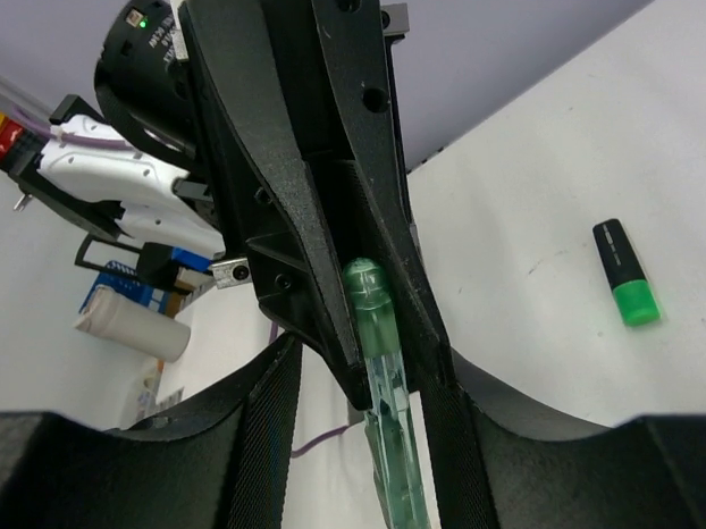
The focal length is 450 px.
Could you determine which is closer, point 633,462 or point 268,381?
point 633,462

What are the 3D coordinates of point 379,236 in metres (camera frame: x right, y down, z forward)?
(0.007, -0.007, 0.110)

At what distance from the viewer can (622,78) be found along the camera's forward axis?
48.6cm

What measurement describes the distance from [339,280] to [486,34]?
59.6cm

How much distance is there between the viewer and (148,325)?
2.733 feet

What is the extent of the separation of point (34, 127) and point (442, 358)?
0.703m

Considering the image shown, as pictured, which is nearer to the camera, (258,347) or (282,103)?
(282,103)

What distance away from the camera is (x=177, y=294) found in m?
2.143

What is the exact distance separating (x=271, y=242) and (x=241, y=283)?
0.097 ft

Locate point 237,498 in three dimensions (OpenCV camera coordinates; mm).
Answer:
(-19, 39, 73)

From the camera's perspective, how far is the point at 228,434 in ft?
0.226

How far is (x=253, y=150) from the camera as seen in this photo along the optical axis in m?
0.117

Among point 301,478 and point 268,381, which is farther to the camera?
point 301,478

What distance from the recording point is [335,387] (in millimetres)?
551

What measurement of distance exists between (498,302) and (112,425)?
2.424 m

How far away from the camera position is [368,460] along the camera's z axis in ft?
1.526

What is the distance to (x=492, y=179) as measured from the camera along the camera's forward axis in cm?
54.8

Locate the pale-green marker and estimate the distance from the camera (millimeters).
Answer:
(383, 367), 109 millimeters
